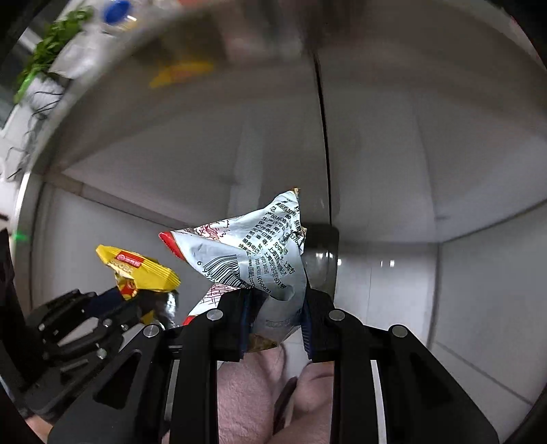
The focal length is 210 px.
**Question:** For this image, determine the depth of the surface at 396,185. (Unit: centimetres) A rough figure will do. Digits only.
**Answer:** 22

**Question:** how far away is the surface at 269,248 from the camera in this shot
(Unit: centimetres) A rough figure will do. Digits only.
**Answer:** 9

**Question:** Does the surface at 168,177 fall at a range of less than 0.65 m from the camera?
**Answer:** Yes

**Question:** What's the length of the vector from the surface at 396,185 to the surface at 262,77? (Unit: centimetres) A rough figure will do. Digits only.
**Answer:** 21

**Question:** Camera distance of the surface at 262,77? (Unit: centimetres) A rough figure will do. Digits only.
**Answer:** 10

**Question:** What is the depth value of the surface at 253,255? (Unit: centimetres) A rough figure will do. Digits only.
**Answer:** 9

